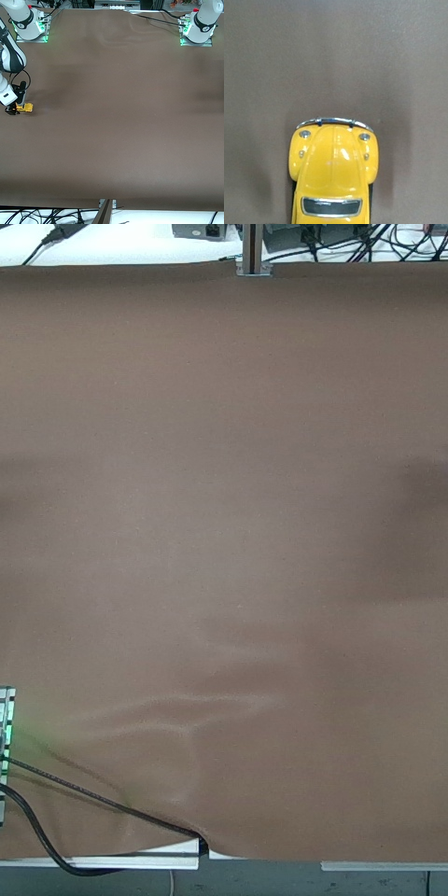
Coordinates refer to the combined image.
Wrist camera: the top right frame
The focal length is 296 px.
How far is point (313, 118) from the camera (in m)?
0.16
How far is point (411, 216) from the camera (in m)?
0.18
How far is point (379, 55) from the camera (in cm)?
16.2
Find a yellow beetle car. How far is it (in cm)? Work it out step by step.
Pixel: (331, 213)
Edges: (292, 214), (370, 214)
Size in the image = 370 - 292 = 78 px
Physical size: about 3.8 cm
Depth = focal length * physical size / size in the image = 296 * 3.8 / 78 = 14.4 cm
